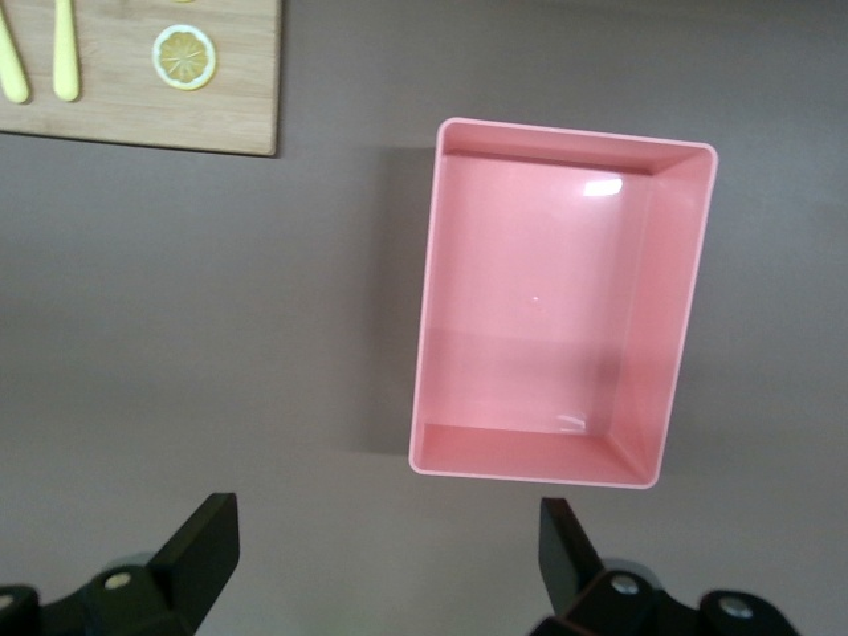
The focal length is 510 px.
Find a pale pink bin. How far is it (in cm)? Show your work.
Location: (563, 251)
Endpoints: (424, 294), (686, 321)
Size in the image = sqrt((686 - 424)^2 + (321 - 294)^2) = 263 px
Real size ≈ 25.7 cm
Depth = focal length * real size / size in the image = 510 * 25.7 / 263 = 49.8 cm
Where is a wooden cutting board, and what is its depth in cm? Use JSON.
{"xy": [125, 105], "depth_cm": 49.8}
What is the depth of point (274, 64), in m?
0.496
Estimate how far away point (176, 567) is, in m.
0.113
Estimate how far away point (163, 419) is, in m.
0.571
